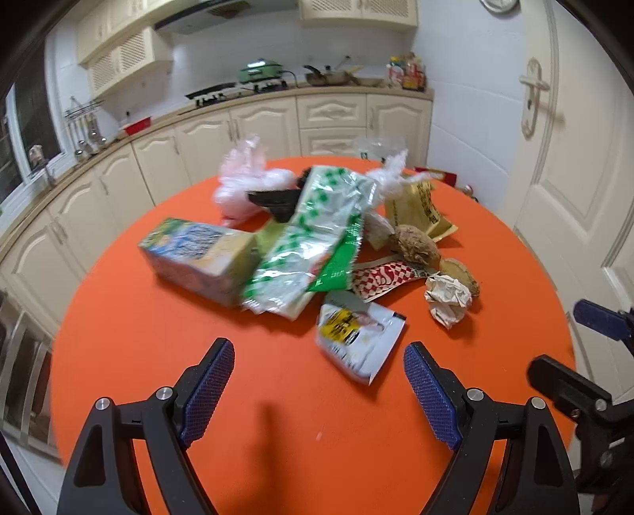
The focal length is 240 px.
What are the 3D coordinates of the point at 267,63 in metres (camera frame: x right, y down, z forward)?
(-0.328, -1.411, 1.243)

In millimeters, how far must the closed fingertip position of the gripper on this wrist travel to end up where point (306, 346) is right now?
71

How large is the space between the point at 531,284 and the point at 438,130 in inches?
55.70

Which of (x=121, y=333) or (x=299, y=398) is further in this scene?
(x=121, y=333)

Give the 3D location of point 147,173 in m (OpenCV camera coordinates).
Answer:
(-1.333, -0.794, 1.571)

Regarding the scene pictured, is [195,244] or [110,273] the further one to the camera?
[110,273]

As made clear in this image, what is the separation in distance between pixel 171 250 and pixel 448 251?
28.9 centimetres

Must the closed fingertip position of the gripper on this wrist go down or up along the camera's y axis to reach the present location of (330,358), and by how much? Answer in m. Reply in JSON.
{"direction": "down", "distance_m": 0.030}

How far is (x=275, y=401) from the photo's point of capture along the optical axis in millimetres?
166

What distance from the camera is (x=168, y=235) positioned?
0.748 ft

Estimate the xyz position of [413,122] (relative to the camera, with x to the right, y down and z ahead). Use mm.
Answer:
(610, -955, 1313)

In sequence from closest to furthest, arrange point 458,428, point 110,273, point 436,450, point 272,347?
point 458,428
point 436,450
point 272,347
point 110,273

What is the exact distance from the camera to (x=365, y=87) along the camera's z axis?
1.249 metres

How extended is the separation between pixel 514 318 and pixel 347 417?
18.3 centimetres

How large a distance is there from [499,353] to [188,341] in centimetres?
27.5

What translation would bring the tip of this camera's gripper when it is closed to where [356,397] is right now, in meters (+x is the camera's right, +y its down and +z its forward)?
(0.028, 0.053, 0.034)

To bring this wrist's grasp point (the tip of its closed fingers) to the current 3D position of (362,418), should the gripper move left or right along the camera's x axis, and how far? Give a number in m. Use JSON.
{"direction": "right", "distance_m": 0.032}

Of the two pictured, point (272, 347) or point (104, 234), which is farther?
point (104, 234)

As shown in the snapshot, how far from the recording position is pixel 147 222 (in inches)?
14.42

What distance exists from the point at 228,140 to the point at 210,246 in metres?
1.605

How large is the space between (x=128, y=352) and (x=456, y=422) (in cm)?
26.9

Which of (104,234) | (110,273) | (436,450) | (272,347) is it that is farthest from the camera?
(104,234)

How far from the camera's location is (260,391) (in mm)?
172

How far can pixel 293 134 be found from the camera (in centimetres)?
144.6

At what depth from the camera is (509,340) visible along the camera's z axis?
0.573 feet

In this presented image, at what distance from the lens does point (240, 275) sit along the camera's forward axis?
0.212m

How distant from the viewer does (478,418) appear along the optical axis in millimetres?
62
